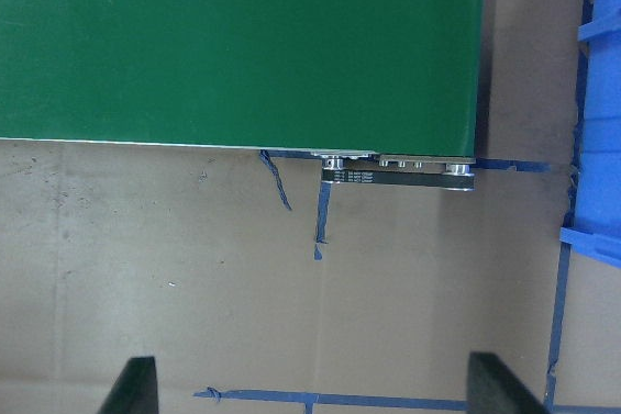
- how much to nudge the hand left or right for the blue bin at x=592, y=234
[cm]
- Right 26.7 cm
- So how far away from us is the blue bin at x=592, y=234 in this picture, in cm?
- Roughly 44.3 cm
